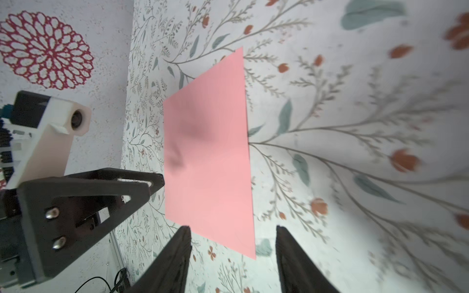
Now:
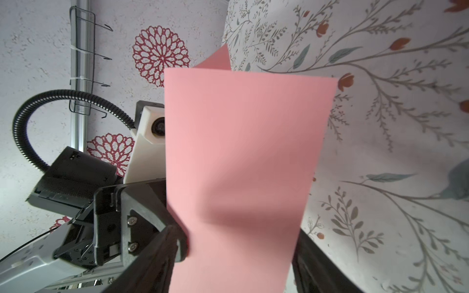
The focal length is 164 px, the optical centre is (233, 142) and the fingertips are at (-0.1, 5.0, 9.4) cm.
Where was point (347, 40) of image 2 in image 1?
[221, 29]
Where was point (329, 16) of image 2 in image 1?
[209, 10]
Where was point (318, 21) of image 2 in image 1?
[202, 14]
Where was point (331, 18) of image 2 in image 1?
[210, 12]
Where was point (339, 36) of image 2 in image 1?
[216, 26]
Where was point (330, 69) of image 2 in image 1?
[213, 55]
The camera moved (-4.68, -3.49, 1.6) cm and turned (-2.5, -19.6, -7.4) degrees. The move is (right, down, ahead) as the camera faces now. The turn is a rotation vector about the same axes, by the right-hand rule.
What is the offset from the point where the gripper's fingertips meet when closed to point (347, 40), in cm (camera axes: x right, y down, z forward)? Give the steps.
Same point in image 1: (221, 29)
Lens distortion: small
Without the rotation = (221, 29) rotated by (2.5, 19.6, 7.4) degrees = (295, 15)
Disparity in x = 295 - 347 = -52 px
Pixels from centre = 295 - 233 = 62 px
Depth = (focal length * move right - pixels from centre * move ahead) / disparity = (164 * (-4.68) - 62 * 1.6) / (-52) = (-767.52 - 99.2) / (-52) = -866.72 / (-52) = 16.7 cm
Right of the camera ≈ 11.7 cm
Down from the camera ≈ -9.8 cm
From the fingertips = (right, down, depth) - fingertips = (11.7, -9.8, 16.7) - (-0.1, 5.0, 9.4) = (11.8, -14.8, 7.3) cm
Between the fingers? no
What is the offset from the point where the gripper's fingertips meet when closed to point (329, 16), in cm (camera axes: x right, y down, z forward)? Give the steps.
Same point in image 1: (209, 10)
Lens distortion: small
Without the rotation = (209, 10) rotated by (2.5, 19.6, 7.4) degrees = (285, -5)
Disparity in x = 285 - 329 = -44 px
Pixels from centre = 285 - 233 = 52 px
Depth = (focal length * move right - pixels from centre * move ahead) / disparity = (164 * (-4.68) - 52 * 1.6) / (-44) = (-767.52 - 83.2) / (-44) = -850.72 / (-44) = 19.3 cm
Right of the camera ≈ 11.4 cm
Down from the camera ≈ -13.9 cm
From the fingertips = (right, down, depth) - fingertips = (11.4, -13.9, 19.3) - (-0.1, 5.0, 9.4) = (11.5, -18.9, 9.9) cm
Between the fingers? no
